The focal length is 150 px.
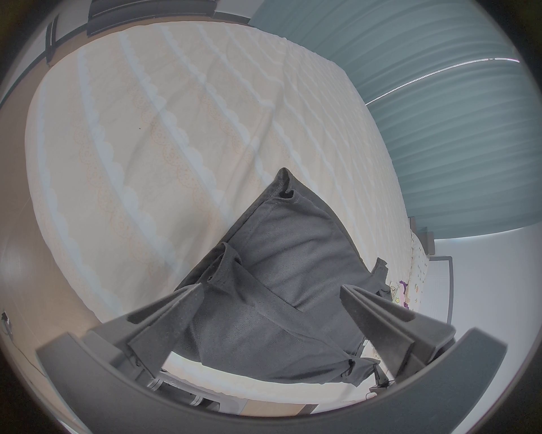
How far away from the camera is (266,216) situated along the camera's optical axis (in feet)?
0.593

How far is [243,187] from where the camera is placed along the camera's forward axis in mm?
169

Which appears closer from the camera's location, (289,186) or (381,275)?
(289,186)

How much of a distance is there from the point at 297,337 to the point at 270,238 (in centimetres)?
15.8

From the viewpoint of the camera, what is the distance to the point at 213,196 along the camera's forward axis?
0.490 feet

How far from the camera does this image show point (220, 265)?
0.123 meters

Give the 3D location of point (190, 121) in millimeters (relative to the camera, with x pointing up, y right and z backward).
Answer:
(112, -93, -140)

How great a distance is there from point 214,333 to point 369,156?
2.232ft

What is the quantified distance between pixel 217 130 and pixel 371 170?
0.544 m

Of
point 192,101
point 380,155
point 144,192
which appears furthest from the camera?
point 380,155

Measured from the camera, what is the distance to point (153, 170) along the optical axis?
0.379ft

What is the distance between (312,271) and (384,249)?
441 mm

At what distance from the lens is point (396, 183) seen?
840 mm

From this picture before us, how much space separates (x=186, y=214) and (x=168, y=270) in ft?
0.187

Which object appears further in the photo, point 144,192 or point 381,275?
point 381,275

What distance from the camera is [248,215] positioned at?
0.170 m

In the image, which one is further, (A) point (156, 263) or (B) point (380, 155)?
(B) point (380, 155)

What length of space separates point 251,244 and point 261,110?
0.203 meters

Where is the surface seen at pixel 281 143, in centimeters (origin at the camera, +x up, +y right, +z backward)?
(11.6, 1.8, -21.6)

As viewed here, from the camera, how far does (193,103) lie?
142 mm

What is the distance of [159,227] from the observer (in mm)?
116

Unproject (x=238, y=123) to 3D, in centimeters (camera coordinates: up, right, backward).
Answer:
(12.7, -4.2, -17.6)

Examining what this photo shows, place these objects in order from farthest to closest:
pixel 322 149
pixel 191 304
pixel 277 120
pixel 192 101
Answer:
pixel 322 149 > pixel 277 120 > pixel 192 101 > pixel 191 304
